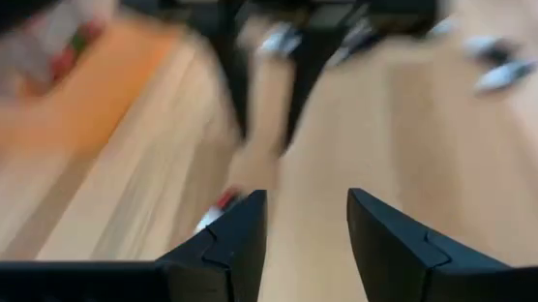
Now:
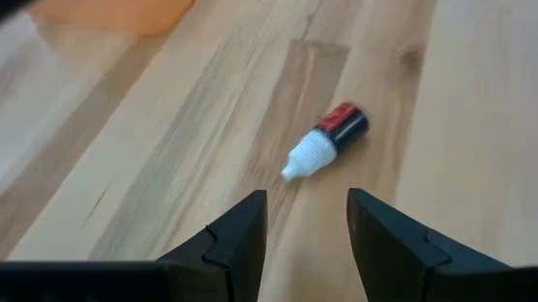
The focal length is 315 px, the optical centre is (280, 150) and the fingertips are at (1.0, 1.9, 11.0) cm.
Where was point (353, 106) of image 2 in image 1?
[238, 189]
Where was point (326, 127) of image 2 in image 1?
[218, 206]
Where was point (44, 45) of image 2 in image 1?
out of view
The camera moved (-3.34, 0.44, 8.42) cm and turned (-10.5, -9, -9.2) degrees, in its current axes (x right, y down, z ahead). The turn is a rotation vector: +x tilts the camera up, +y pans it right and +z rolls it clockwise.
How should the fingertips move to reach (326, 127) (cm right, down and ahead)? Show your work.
Match in image 1: (218, 206)
Lens distortion: small
Corrected for the turn = (218, 206) rotated by (10.5, 9, 9.2) degrees = (265, 141)
Parallax in x = 265 - 326 = -61 px
Pixels from centre = 265 - 280 = -15 px
Depth = (focal length · move right - pixels from centre · move ahead) / parallax = (315 · (-3.34) - (-15) · 8.42) / (-61) = (-1052.1 - (-126.3)) / (-61) = -925.8 / (-61) = 15.2 cm
Right of the camera = (x - centre x) · depth / focal length = (326 - 280) · 15.2 / 315 = 2.2 cm
Down from the camera = (y - centre y) · depth / focal length = (127 - 150) · 15.2 / 315 = -1.1 cm
Offset = (right, down, depth) - fingertips = (2.2, -1.1, 15.2) - (1.0, 1.9, 11.0) = (1.2, -3.0, 4.2) cm
Between the fingers? no
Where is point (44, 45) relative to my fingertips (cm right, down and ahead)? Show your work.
Match in image 1: out of view, so can't triangulate
Depth ≈ 24.5 cm
Right of the camera ≈ -18.6 cm
Down from the camera ≈ -8.3 cm
Offset = (right, down, depth) - fingertips = (-18.6, -8.3, 24.5) - (1.0, 1.9, 11.0) = (-19.6, -10.2, 13.5) cm
Between the fingers? no
